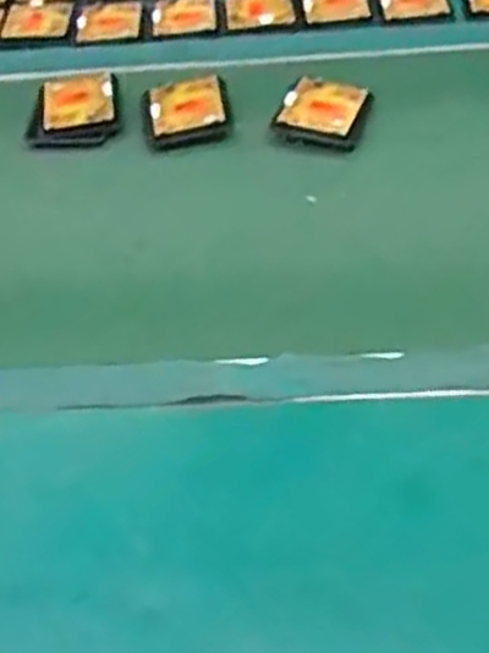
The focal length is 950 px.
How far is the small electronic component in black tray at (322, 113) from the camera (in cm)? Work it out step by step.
Edges: (278, 108), (364, 123)
True span ≈ 8.3 cm
Span in the image = √((364 − 278)² + (123 − 108)²) = 87 px
Distance from the camera = focal length × true span / span in the image = 950 × 8.3 / 87 = 90.6 cm
